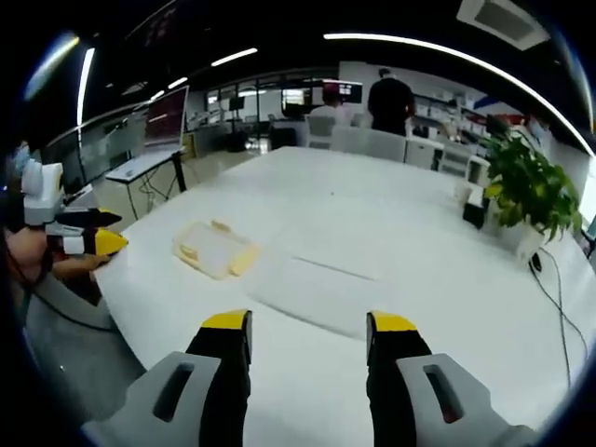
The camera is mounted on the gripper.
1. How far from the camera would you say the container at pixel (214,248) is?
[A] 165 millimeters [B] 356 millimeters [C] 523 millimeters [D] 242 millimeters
[B]
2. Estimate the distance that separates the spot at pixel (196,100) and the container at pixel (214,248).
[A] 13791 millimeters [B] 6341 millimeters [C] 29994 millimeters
[B]
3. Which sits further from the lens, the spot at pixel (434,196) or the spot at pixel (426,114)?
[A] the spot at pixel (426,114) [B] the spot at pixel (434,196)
[A]
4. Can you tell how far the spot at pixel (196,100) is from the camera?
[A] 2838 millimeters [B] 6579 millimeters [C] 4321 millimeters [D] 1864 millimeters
[C]
